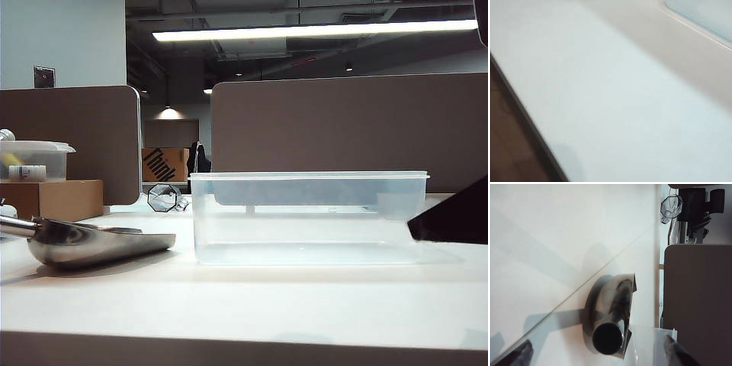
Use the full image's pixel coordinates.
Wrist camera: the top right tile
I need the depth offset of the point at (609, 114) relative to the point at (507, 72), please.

Depth difference is -3.4 cm.

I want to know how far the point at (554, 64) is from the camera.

It's 26.1 cm away.

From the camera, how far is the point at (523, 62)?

It's roughly 26.3 cm from the lens.

